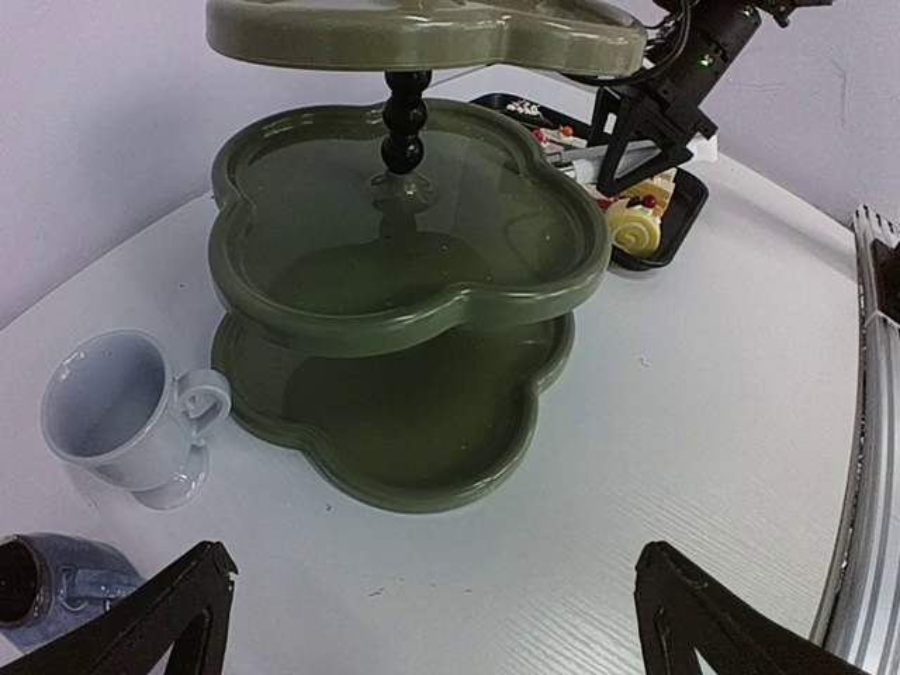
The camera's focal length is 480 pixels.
Q: How do I get my jaws over to the blue cup at (56,582)? Need all three directions. Answer in centimetres.
A: Left by 19 cm, down by 9 cm, forward by 3 cm.
Q: Is the white cup at (120,414) positioned less than 59 cm from the arm's fingertips?
A: Yes.
